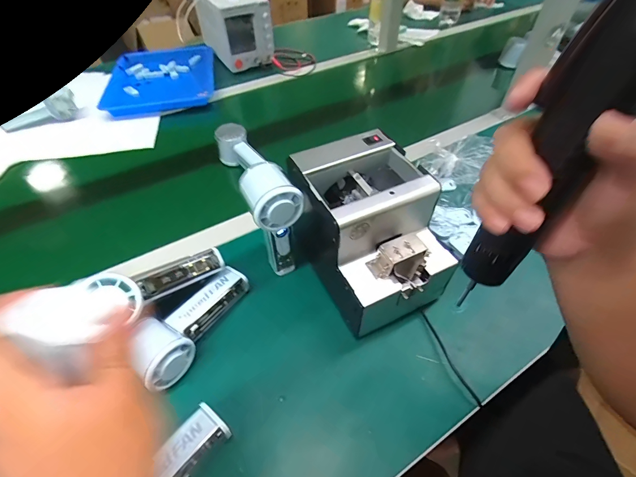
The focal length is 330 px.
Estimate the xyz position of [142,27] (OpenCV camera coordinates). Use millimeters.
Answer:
(-1126, -1355, 2103)

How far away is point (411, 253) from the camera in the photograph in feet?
1.097

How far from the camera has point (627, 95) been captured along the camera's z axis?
0.157m

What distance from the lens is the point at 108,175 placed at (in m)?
0.692

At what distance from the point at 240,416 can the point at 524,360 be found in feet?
1.033

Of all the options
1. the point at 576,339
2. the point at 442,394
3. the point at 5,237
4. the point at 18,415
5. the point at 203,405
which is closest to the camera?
the point at 18,415

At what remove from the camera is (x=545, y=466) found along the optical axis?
487 mm

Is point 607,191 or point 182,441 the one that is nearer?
point 607,191

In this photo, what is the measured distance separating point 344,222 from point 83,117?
708 mm

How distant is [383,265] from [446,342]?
0.125 m

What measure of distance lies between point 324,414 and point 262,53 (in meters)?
0.817

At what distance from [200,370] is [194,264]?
0.117 m

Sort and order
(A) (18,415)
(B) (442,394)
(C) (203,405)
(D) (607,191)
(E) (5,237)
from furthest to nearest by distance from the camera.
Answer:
(E) (5,237) > (B) (442,394) > (C) (203,405) > (D) (607,191) > (A) (18,415)

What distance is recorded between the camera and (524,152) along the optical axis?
17.7 centimetres

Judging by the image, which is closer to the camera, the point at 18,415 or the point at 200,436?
the point at 18,415

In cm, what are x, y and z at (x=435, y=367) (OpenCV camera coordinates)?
(13.1, 14.3, 36.5)

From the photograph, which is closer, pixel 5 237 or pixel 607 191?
pixel 607 191

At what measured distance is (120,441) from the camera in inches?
5.92

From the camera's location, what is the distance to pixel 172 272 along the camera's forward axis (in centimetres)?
36.9

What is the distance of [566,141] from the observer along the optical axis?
0.660 ft

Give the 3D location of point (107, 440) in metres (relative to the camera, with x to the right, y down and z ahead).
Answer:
(-0.095, 0.091, 0.147)

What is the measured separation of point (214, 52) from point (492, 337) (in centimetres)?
92.3

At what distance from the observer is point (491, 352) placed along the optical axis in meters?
0.375
